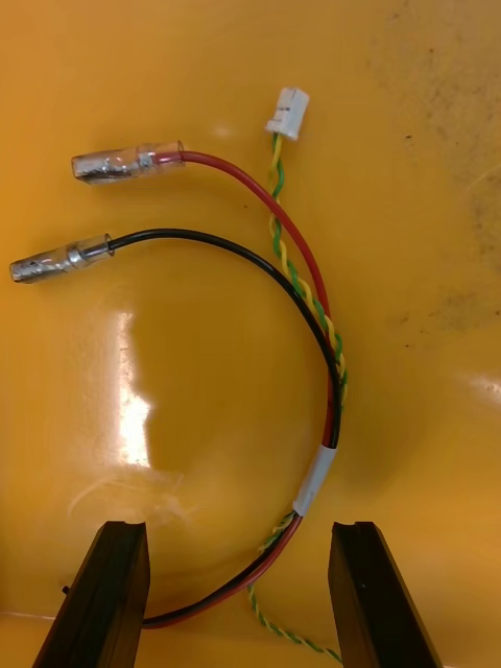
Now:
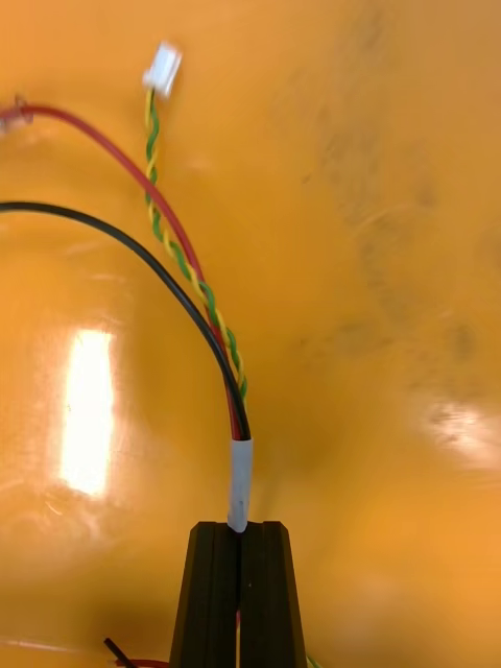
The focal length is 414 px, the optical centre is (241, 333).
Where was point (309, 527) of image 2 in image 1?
[414, 501]
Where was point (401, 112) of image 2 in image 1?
out of view
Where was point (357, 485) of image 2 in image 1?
[469, 455]
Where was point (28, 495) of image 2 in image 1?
[117, 479]
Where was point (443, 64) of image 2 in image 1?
out of view
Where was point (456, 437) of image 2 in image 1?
out of view
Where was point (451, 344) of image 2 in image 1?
out of view
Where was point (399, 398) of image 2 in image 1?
out of view
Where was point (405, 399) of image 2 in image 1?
out of view
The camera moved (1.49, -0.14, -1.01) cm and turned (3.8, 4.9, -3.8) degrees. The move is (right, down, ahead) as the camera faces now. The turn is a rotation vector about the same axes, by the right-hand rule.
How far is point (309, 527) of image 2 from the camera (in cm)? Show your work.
In image 1: (414, 501)
Lens distortion: small
Corrected for the turn = (414, 501) rotated by (-3.8, -4.9, 3.8) degrees = (366, 538)
Disparity in x = 366 − 309 = 57 px
Pixels from centre = 366 − 241 = 125 px
Depth = (focal length × move right − pixels from centre × move ahead) / disparity = (414 × 1.49 − 125 × (-1.01)) / 57 = (616.86 − (-126.25)) / 57 = 743.11 / 57 = 13.0 cm
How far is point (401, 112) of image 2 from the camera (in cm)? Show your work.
In image 1: out of view, so can't triangulate
Estimated depth ≈ 9.1 cm
